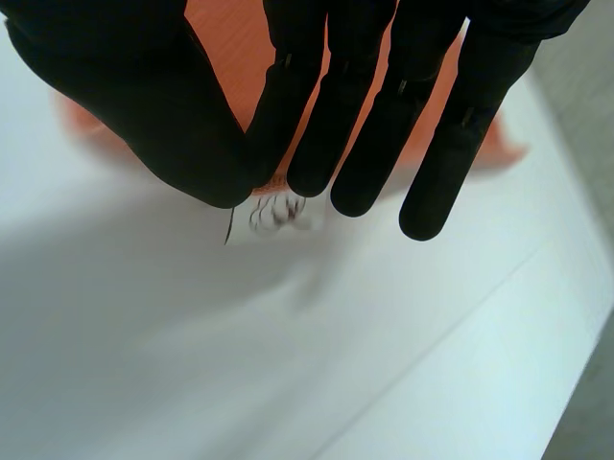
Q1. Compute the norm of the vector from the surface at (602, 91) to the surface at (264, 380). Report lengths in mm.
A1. Estimated: 568 mm.

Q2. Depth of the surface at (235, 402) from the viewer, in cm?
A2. Estimated at 17.9 cm.

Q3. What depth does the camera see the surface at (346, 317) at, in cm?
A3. The camera is 21.8 cm from the surface at (346, 317).

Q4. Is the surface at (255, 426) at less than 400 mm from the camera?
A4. yep

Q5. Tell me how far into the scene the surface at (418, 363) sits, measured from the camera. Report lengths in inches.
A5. The camera is 9.4 in from the surface at (418, 363).

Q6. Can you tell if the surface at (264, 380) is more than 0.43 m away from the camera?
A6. nope

